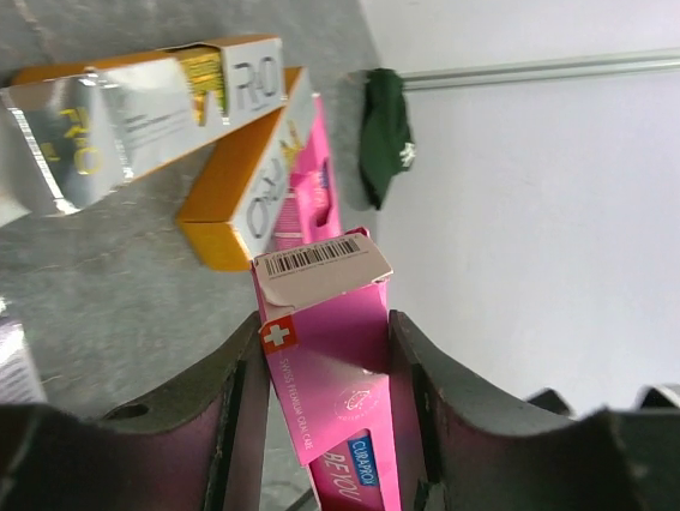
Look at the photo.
measured depth of the point at (380, 293) = 0.128 meters
the point at (440, 360) distance to camera = 0.101 meters
distance from camera to the point at (274, 53) = 0.333 meters
nearer item, the point at (461, 26) vs the point at (233, 370) = the point at (233, 370)
